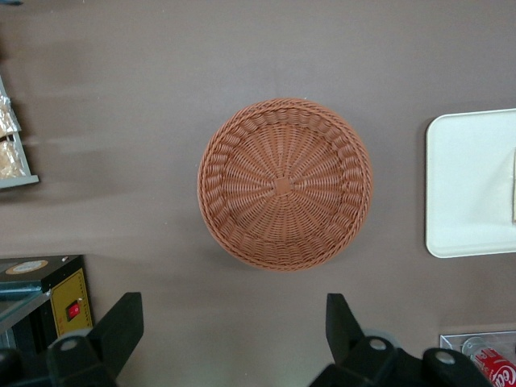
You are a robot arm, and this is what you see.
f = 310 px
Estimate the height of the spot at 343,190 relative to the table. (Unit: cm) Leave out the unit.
2.0

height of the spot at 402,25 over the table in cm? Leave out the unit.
0.0

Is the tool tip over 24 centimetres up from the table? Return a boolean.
true

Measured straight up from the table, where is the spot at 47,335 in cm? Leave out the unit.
13.2

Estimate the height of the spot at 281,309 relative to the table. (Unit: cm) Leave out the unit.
0.0

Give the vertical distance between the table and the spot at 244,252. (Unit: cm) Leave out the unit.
4.6

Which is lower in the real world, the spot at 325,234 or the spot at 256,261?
spot at 325,234

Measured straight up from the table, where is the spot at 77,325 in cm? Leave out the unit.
6.1

